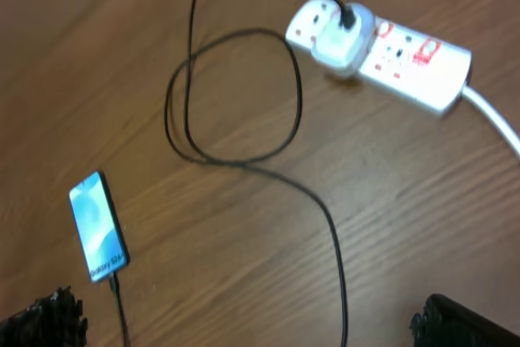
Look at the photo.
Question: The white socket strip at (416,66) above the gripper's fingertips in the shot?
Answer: yes

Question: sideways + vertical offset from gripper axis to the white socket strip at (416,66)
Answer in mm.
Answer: right 162mm / up 34mm

